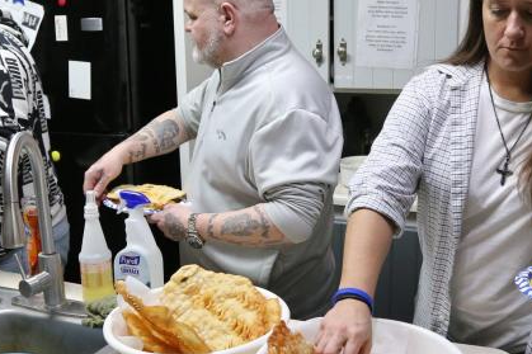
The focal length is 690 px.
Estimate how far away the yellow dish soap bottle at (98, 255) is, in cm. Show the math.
Edges: (91, 190), (97, 303)
Actual size ≈ 23.4 cm
Apparent size = √((97 - 91)² + (303 - 190)²) = 113 px
Distance from the camera = focal length × actual size / apparent size = 690 × 23.4 / 113 = 142.9 cm
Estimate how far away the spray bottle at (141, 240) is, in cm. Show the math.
Edges: (138, 191), (136, 278)
Actual size ≈ 17.9 cm
Apparent size = √((138 - 136)² + (278 - 191)²) = 87 px
Distance from the camera = focal length × actual size / apparent size = 690 × 17.9 / 87 = 142.0 cm
